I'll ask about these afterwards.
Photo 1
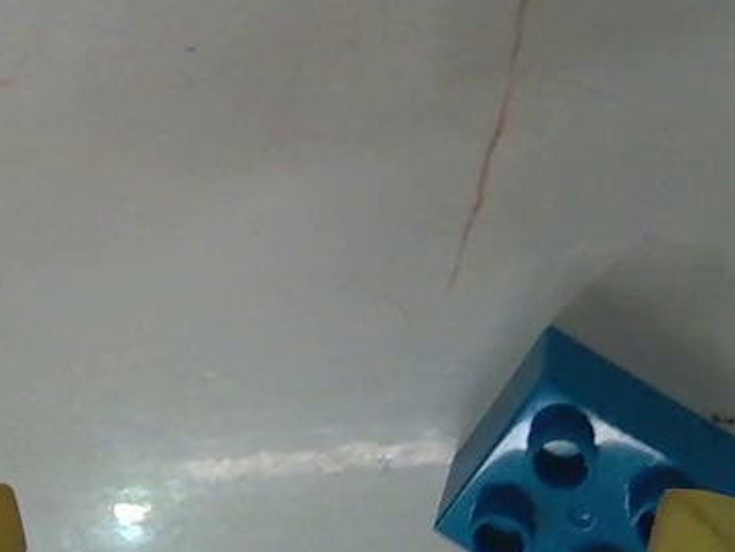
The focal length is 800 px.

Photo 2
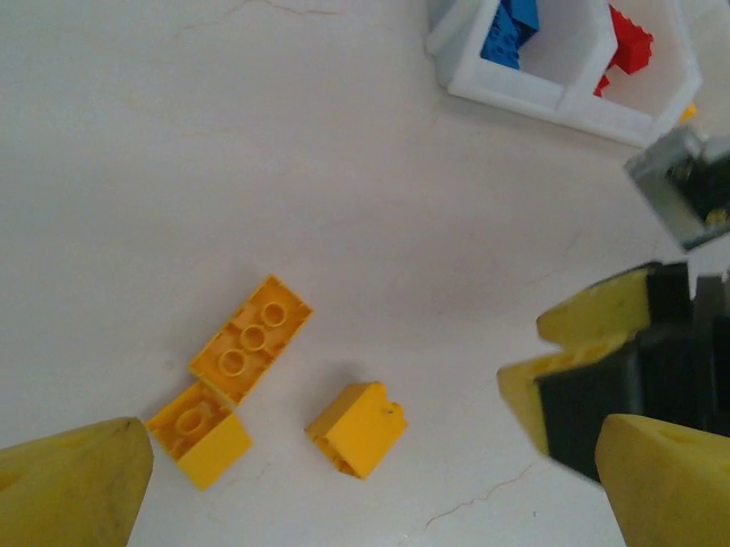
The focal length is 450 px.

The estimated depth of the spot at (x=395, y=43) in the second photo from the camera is 35.3 cm.
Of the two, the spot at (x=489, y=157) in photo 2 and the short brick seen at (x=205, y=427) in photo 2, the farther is the spot at (x=489, y=157) in photo 2.
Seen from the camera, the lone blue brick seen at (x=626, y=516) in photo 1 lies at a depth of 11.3 cm.
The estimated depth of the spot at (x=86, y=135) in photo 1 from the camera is 13.7 cm.
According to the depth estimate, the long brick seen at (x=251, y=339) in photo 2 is 22.9 cm from the camera.
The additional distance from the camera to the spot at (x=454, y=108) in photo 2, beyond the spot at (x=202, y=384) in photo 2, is 14.4 cm.
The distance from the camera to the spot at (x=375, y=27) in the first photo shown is 11.8 cm.
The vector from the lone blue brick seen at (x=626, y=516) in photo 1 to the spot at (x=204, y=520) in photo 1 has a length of 8.3 cm.
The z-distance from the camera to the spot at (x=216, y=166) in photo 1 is 13.3 cm.
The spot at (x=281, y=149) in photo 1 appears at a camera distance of 12.9 cm.
